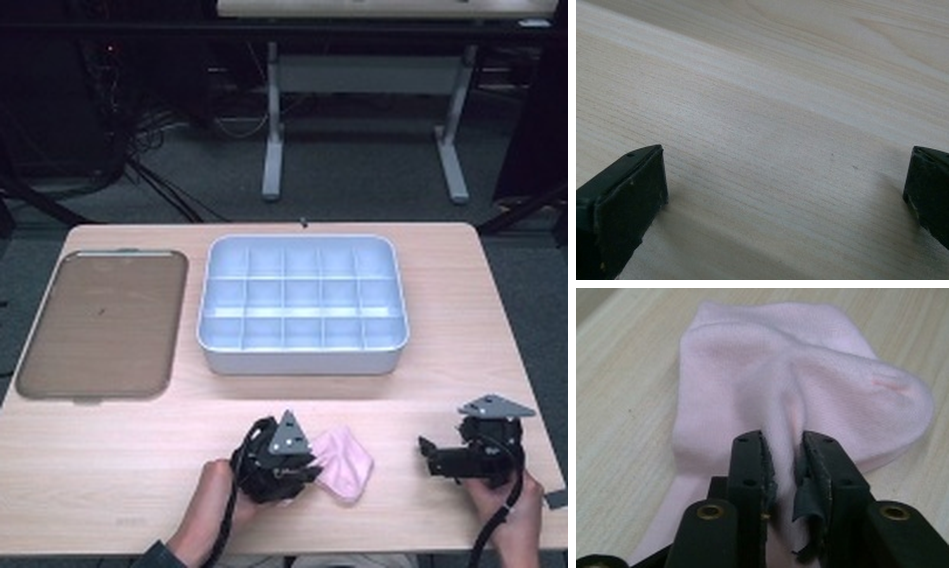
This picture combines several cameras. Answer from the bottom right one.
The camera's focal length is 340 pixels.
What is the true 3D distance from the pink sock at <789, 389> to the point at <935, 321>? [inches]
Roughly 4.4 in
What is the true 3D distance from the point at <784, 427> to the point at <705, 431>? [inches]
Roughly 1.0 in
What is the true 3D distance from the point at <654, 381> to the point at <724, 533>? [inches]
Roughly 3.8 in
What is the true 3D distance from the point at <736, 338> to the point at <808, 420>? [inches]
Roughly 1.5 in
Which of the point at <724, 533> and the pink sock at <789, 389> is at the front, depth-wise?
The point at <724, 533>
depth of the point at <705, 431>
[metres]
Roughly 0.106 m
